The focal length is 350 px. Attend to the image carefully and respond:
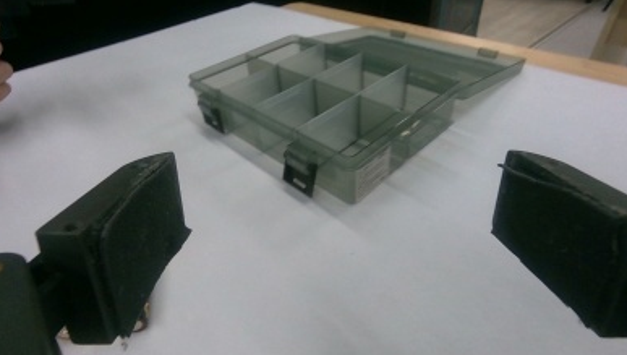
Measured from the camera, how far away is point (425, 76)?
0.285 metres

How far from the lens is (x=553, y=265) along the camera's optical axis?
7.8 cm

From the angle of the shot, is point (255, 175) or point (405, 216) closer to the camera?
point (405, 216)

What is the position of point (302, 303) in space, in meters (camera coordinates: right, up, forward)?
(-0.006, -0.065, 0.182)

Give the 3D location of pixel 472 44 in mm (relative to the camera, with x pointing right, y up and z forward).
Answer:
(203, 170, 447)

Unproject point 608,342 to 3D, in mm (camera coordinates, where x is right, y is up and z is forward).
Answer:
(130, -73, 155)

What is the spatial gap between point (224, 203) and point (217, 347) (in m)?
0.100

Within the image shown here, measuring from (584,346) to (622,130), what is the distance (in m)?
0.199

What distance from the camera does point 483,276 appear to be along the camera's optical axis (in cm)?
18.5

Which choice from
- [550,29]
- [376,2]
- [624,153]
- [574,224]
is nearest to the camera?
[574,224]

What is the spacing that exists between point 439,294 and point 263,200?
0.126 meters

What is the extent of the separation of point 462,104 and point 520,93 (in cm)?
5.8

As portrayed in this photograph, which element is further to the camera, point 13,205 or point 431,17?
point 431,17

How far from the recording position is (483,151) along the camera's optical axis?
0.869 ft

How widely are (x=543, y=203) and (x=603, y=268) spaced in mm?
17

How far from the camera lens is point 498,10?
102.75 inches

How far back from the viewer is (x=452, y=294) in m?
0.179

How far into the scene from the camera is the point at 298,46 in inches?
14.81

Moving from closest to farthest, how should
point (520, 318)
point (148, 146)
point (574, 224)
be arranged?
point (574, 224), point (520, 318), point (148, 146)

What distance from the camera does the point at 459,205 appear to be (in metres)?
0.226

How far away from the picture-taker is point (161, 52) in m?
0.492

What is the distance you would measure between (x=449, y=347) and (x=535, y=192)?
108 mm
